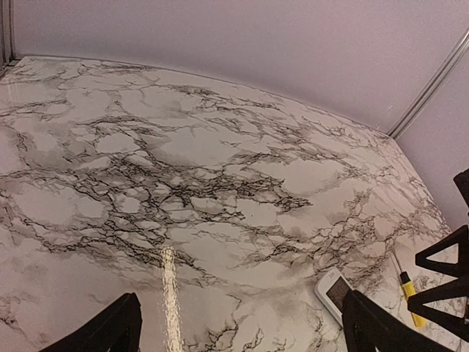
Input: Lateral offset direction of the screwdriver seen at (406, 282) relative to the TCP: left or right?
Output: right
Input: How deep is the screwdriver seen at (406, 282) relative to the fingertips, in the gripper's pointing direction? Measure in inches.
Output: Around 6.3 in to go.
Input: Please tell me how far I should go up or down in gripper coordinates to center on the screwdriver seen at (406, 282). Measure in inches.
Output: Shift 7.6 in down.
